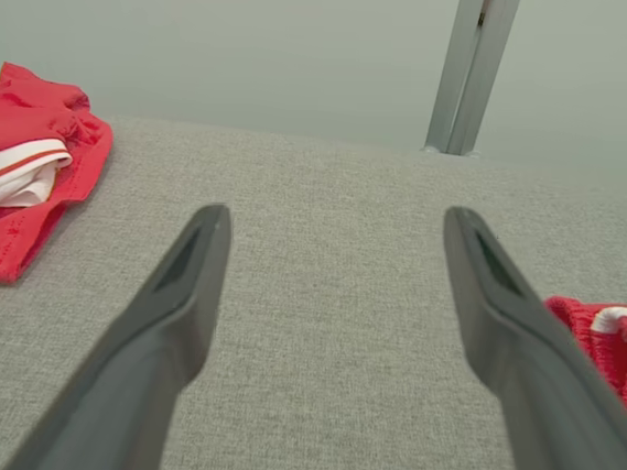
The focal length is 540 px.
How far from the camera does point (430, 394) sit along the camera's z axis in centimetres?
25.4

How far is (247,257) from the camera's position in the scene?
31.7 centimetres

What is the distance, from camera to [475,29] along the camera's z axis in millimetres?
699

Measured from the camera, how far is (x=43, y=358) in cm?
24.8

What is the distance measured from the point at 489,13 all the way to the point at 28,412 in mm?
685

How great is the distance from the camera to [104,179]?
37.2 centimetres

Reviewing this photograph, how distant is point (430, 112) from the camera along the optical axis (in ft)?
2.52

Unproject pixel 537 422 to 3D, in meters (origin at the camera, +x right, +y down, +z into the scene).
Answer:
(0.028, 0.023, 0.069)

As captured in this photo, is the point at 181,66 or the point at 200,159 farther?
the point at 181,66

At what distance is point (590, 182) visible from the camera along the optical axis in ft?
1.55

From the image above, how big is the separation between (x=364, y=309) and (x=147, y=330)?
0.22m

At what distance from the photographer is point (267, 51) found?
725 millimetres

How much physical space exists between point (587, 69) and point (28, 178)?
0.71m

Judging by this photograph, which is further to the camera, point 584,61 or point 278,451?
point 584,61

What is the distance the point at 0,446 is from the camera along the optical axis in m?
0.21

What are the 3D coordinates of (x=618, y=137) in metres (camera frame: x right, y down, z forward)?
(0.451, -0.145, 0.779)

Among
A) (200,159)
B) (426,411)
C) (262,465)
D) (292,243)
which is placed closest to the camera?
(262,465)

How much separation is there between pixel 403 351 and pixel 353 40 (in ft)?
1.79

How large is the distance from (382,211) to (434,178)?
7.9 centimetres

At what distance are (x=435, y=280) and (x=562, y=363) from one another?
248 mm

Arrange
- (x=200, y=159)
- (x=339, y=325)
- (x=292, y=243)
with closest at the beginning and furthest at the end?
(x=339, y=325)
(x=292, y=243)
(x=200, y=159)

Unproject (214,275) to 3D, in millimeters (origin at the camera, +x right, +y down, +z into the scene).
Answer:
(-17, 7, 93)
